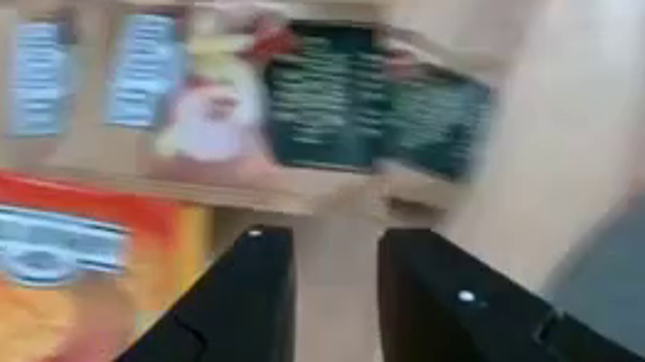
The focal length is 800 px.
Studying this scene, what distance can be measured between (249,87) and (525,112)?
0.093 metres

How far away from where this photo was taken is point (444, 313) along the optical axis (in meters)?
0.081

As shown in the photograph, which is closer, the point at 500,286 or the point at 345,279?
the point at 500,286

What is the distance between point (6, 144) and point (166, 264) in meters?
0.056

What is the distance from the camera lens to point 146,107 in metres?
0.196

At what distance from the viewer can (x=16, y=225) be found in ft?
0.541

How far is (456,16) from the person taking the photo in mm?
275

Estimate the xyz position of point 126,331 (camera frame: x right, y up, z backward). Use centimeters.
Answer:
(-3.9, -2.9, -15.8)

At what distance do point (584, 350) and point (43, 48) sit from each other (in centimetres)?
17.1

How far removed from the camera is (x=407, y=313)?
9.3 cm

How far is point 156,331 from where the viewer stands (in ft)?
0.240

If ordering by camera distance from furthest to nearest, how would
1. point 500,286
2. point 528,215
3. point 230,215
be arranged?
1. point 528,215
2. point 230,215
3. point 500,286

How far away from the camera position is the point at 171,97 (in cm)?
19.9

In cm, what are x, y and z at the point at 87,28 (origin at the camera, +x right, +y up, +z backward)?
(-6.3, 4.1, -20.8)

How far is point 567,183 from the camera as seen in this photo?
23.3cm

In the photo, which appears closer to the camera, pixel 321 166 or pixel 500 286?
pixel 500 286

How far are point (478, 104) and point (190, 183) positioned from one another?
0.305ft

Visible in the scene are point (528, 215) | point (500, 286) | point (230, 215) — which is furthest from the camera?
point (528, 215)

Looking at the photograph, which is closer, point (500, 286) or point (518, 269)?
point (500, 286)

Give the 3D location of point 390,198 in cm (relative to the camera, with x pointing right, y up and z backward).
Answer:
(1.7, -0.4, -21.0)

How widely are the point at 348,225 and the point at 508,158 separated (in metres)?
0.057

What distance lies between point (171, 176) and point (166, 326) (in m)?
0.116

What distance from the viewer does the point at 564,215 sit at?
8.83 inches
